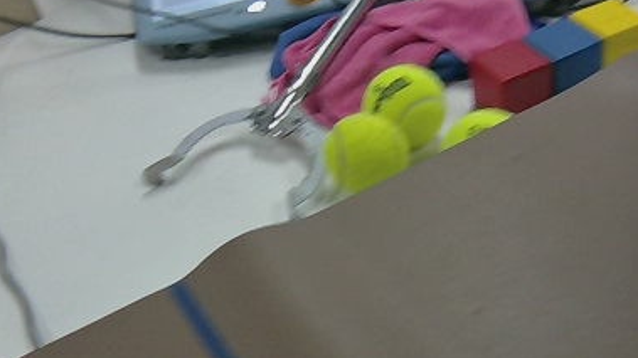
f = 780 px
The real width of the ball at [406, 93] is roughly 6 cm.
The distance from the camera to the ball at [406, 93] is 57 cm.
